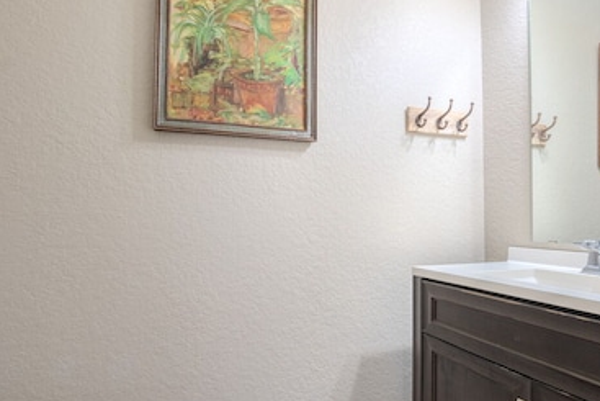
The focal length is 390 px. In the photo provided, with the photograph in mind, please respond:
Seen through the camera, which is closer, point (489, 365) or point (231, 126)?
point (489, 365)

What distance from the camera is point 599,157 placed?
55.5 inches

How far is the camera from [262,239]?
1356 millimetres

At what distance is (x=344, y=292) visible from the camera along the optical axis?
146 cm

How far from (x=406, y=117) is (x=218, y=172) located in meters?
0.78

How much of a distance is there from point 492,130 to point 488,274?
0.70m

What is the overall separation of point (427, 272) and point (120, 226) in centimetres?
99

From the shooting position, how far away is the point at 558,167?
1493 mm

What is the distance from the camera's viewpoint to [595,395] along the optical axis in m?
0.82

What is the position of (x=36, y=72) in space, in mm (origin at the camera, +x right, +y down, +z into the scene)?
(-771, -369, 1139)

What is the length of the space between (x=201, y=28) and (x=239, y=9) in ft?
0.50

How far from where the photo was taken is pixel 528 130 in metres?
1.57

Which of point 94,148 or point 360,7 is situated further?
point 360,7

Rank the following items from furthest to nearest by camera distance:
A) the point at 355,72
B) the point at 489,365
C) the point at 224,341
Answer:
the point at 355,72, the point at 224,341, the point at 489,365

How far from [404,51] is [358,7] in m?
0.25

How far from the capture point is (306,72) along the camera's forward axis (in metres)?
1.43

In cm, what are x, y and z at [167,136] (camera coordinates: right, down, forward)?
(-43, -20, 126)

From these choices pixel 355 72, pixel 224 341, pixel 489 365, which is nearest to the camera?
pixel 489 365

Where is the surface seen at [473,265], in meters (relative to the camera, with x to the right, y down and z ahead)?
(0.61, 0.24, 1.43)

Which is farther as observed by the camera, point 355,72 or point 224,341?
point 355,72

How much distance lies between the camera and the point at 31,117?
3.69ft

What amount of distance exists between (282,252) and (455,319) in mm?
590

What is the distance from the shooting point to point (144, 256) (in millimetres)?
1216
